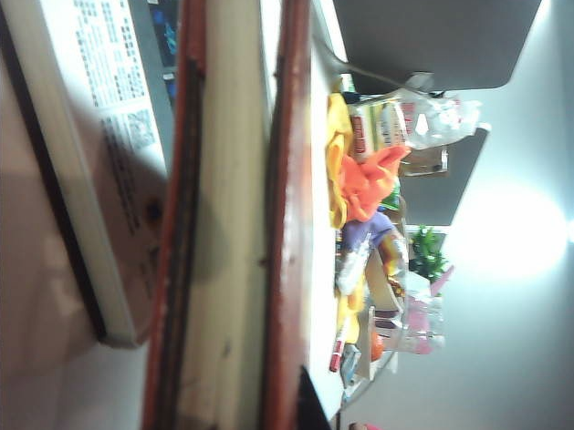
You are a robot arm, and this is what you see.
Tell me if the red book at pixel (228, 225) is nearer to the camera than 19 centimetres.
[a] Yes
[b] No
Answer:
a
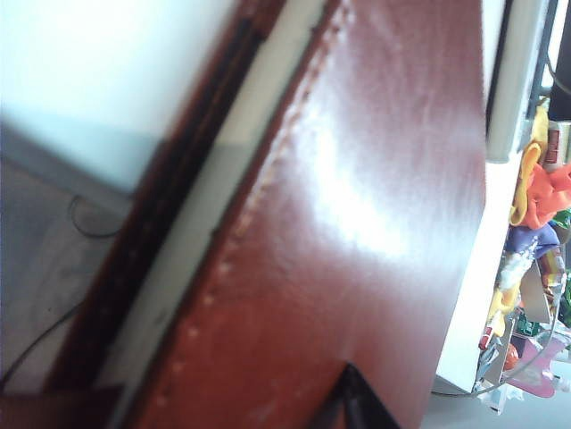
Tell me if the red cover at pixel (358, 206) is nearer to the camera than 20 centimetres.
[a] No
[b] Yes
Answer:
b
